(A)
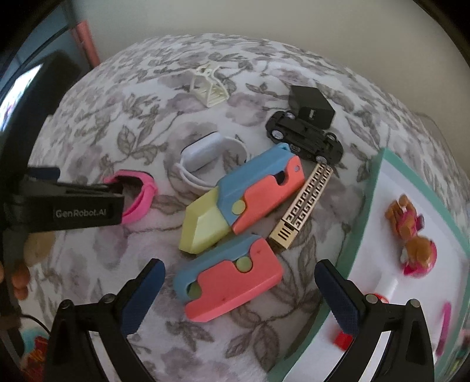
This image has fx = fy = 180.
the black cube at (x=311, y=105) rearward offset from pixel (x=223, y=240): 0.024 metres
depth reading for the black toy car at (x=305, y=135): 0.146 metres
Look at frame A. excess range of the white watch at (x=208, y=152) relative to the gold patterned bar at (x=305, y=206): 0.020 metres
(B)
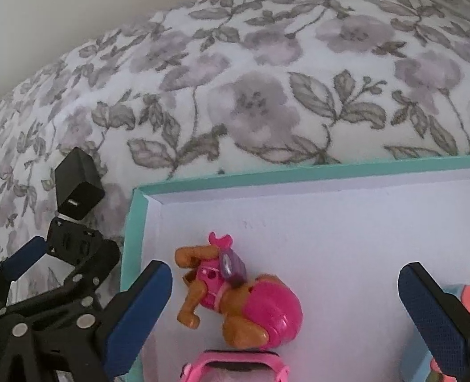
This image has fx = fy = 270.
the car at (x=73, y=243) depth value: 0.196 metres
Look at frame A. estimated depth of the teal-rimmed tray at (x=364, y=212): 0.122 metres
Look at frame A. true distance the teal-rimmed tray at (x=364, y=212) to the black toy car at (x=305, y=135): 0.084 metres
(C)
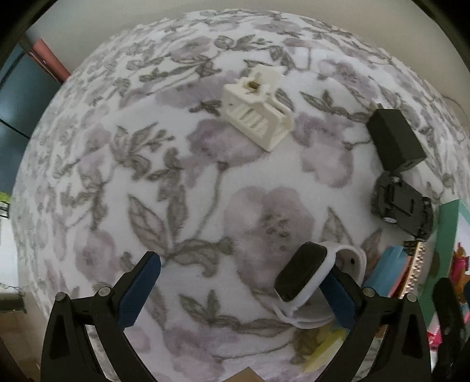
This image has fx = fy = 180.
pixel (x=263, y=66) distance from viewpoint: 0.094 metres
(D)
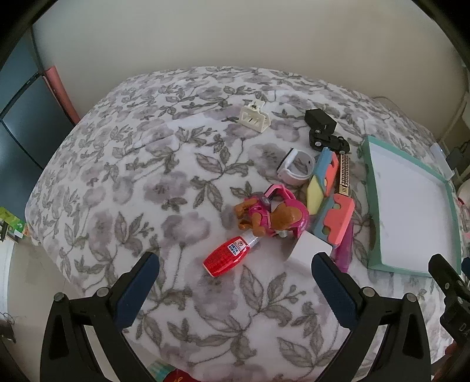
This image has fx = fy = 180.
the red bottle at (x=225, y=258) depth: 0.189 metres
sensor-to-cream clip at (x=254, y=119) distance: 0.294 metres
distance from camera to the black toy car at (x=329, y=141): 0.254 metres
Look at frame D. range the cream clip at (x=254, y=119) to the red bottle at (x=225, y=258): 0.237 metres
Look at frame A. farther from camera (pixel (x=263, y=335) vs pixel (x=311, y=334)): Pixel (x=263, y=335)
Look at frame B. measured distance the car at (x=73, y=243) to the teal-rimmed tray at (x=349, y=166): 0.213 metres
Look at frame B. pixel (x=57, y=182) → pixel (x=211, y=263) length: 0.176 metres
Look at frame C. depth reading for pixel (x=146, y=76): 0.176 metres
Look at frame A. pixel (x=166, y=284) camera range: 0.124 metres
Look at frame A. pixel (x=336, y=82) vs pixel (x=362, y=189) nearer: Pixel (x=362, y=189)
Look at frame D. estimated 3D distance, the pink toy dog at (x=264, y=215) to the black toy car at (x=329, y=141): 0.181 metres
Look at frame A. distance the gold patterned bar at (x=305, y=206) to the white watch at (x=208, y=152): 0.089 metres
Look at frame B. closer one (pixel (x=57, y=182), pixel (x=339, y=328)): Pixel (x=339, y=328)
